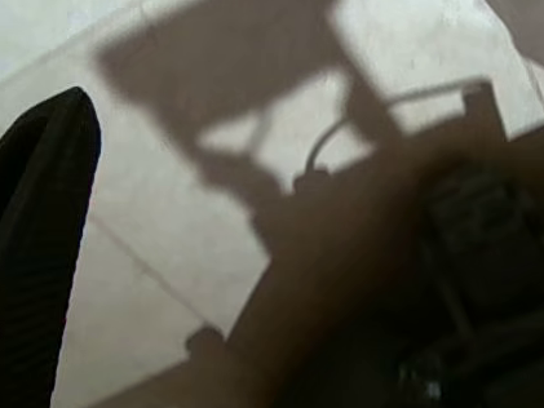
[request] Order the spot at pixel x=485, y=233 and the spot at pixel x=114, y=316 by distance to the camera: which is closest?
[reply] The spot at pixel x=485, y=233.
[request] Farther one, the spot at pixel x=197, y=278 or the spot at pixel x=260, y=103?
[reply] The spot at pixel x=197, y=278.
[request] how far away is the spot at pixel x=123, y=322 from the camera in this shot
[reply] 642mm.
